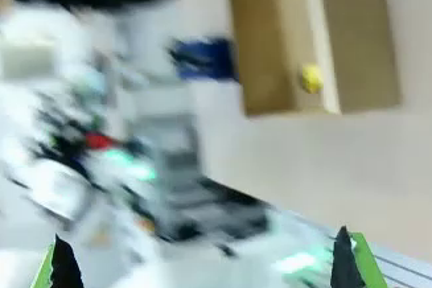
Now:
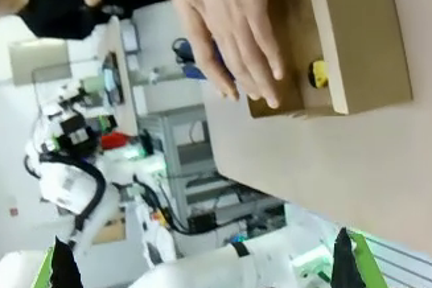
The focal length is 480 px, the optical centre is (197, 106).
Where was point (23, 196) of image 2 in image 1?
[8, 195]
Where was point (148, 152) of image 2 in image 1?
[136, 158]
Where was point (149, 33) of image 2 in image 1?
[141, 40]
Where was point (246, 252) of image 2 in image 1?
[230, 253]
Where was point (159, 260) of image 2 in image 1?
[141, 263]
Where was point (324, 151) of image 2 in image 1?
[312, 153]
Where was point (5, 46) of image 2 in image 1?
out of view
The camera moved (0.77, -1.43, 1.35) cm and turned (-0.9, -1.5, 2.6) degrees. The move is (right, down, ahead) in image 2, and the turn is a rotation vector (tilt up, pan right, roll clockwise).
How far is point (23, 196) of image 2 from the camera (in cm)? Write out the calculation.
Same point in image 1: (8, 195)
Lens distortion: too large to triangulate
Estimated depth ≈ 582.5 cm
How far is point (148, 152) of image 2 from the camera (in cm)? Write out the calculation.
Same point in image 1: (136, 158)
Lens distortion: small
With the camera's turn undone = (136, 158) rotated by (0.9, 1.5, -2.6) degrees = (151, 153)
Parallax in x = 151 − 148 = 3 px, too small to triangulate
Estimated depth ≈ 258.2 cm
